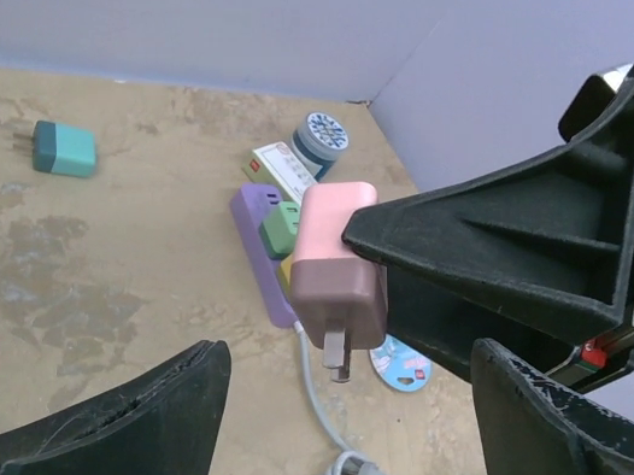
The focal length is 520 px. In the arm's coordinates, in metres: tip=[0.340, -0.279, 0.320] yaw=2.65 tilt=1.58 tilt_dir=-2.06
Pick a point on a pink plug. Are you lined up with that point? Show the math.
Pink plug: pixel (336, 282)
Where the gripper would land, going straight down: (334, 363)
Error right in the image ≈ -0.008 m
Error up in the image ≈ 0.016 m
Image right, in the arm's axes = (cos(yaw), sin(yaw)) = (cos(2.65), sin(2.65)) = (-0.882, 0.472)
Image up, in the arm's axes = (-sin(yaw), cos(yaw)) = (-0.472, -0.882)
Move = error right × image right + error up × image up = -0.008 × (-0.882, 0.472) + 0.016 × (-0.472, -0.882) = (0.000, -0.018) m
Goal = tip + move = (0.340, -0.279) + (0.000, -0.018) = (0.340, -0.297) m
Length of the move = √(0.000² + (-0.018)²) = 0.018 m
Lined up (within 0.02 m)? 0.018 < 0.02, so yes
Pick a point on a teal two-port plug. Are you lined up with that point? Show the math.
Teal two-port plug: pixel (64, 144)
Where the gripper would land, going straight down: (334, 363)
Error right in the image ≈ -0.141 m
Error up in the image ≈ 0.303 m
Image right, in the arm's axes = (cos(yaw), sin(yaw)) = (cos(2.65), sin(2.65)) = (-0.882, 0.472)
Image up, in the arm's axes = (-sin(yaw), cos(yaw)) = (-0.472, -0.882)
Move = error right × image right + error up × image up = -0.141 × (-0.882, 0.472) + 0.303 × (-0.472, -0.882) = (-0.019, -0.334) m
Goal = tip + move = (0.340, -0.279) + (-0.019, -0.334) = (0.321, -0.613) m
Length of the move = √((-0.019)² + (-0.334)²) = 0.335 m
Lined up (within 0.02 m)? 0.335 ≥ 0.02, so no
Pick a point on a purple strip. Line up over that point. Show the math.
Purple strip: pixel (252, 204)
Where the gripper would land, going straight down: (334, 363)
Error right in the image ≈ 0.033 m (measured in the arm's xy plane; from this camera angle, the point appears left of the landing spot)
Error up in the image ≈ 0.336 m
Image right, in the arm's axes = (cos(yaw), sin(yaw)) = (cos(2.65), sin(2.65)) = (-0.882, 0.472)
Image up, in the arm's axes = (-sin(yaw), cos(yaw)) = (-0.472, -0.882)
Move = error right × image right + error up × image up = 0.033 × (-0.882, 0.472) + 0.336 × (-0.472, -0.882) = (-0.188, -0.281) m
Goal = tip + move = (0.340, -0.279) + (-0.188, -0.281) = (0.152, -0.560) m
Length of the move = √((-0.188)² + (-0.281)²) = 0.338 m
Lined up to begin with (within 0.02 m)? 0.338 ≥ 0.02, so no
